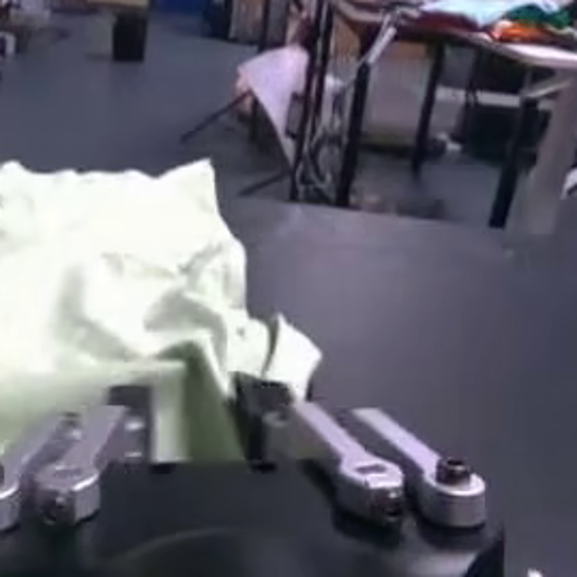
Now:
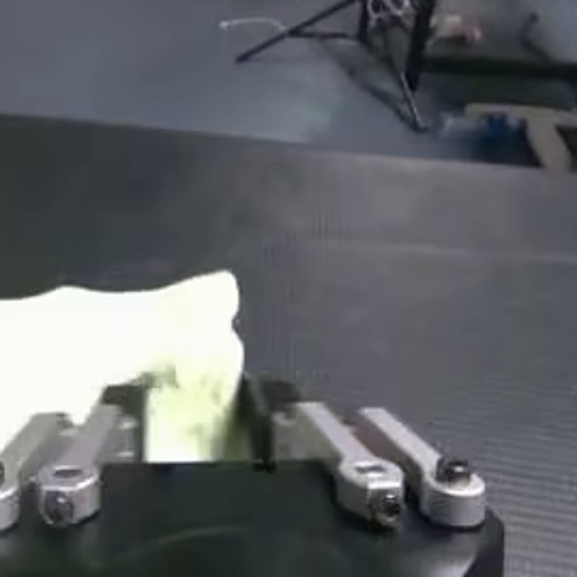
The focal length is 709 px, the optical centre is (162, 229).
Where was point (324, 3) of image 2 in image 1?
[261, 177]
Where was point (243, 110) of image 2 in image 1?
hidden
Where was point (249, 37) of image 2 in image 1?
hidden
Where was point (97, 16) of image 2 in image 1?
hidden
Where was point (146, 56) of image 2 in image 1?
hidden
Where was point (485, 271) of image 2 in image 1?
[318, 247]
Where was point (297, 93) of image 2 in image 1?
hidden
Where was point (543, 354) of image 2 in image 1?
[344, 280]
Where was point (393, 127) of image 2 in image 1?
hidden
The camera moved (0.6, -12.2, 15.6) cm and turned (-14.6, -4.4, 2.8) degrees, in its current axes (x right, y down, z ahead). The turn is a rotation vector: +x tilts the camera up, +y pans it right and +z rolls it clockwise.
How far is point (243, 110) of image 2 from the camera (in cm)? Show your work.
Same point in image 1: hidden, so can't triangulate
Depth: about 198.3 cm
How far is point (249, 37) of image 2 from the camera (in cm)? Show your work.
Same point in image 1: hidden, so can't triangulate
Depth: about 236.2 cm
